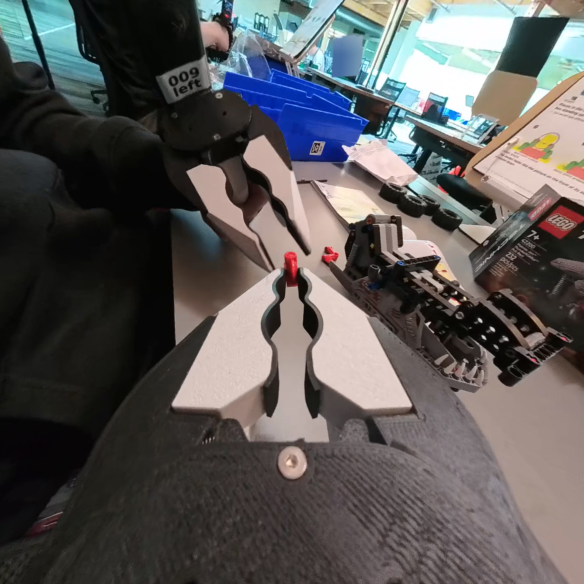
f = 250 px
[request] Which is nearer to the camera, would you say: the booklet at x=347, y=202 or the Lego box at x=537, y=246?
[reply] The Lego box.
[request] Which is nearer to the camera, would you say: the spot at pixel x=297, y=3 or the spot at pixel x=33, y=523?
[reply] The spot at pixel x=33, y=523.
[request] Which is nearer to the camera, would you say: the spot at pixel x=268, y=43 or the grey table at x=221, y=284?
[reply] The grey table at x=221, y=284.
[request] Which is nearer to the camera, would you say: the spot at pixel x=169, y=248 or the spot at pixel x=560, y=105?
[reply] The spot at pixel x=169, y=248.
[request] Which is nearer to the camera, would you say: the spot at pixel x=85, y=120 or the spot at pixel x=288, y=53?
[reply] The spot at pixel x=85, y=120.
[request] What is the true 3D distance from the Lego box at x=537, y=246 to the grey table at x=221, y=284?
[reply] 40.0 centimetres.
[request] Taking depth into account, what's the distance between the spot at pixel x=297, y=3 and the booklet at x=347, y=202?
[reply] 679.1 centimetres.
